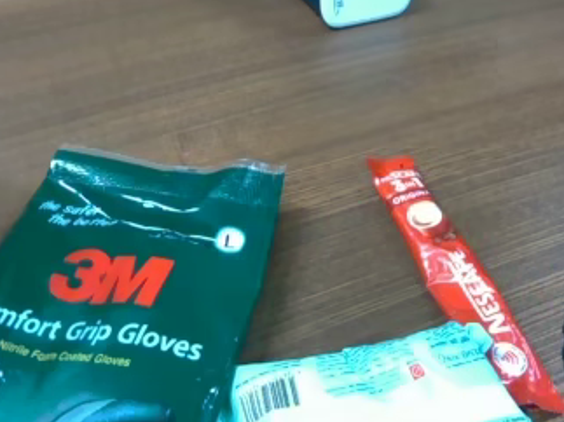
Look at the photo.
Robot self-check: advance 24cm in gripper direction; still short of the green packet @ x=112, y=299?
No.
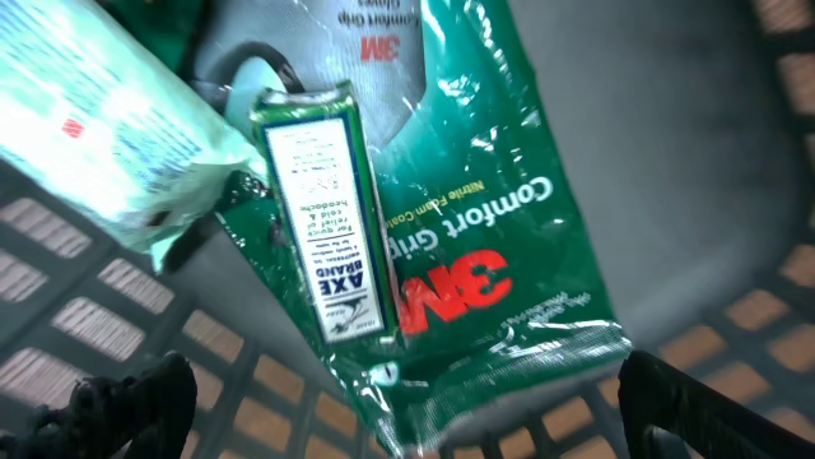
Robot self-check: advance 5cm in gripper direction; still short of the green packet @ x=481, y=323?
Yes.
